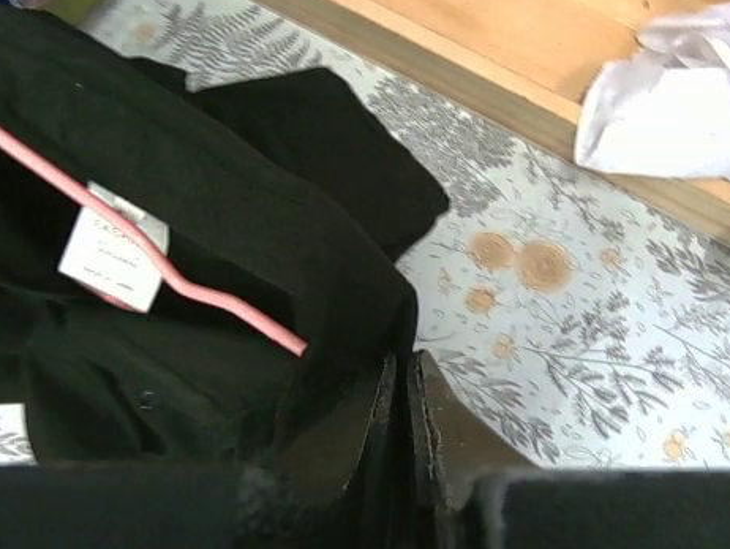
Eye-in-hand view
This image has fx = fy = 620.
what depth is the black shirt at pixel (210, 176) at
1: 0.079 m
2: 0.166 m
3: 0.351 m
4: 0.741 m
2
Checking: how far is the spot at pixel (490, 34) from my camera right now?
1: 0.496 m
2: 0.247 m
1
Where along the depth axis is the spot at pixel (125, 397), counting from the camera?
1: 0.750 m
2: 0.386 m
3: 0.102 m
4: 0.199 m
2
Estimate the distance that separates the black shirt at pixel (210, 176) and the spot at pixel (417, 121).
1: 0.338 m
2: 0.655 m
1
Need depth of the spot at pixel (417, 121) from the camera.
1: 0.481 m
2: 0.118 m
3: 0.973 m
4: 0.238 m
1
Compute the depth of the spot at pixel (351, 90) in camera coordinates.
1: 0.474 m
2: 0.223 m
1
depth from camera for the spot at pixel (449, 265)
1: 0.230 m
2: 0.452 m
2
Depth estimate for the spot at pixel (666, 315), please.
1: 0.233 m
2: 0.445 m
2
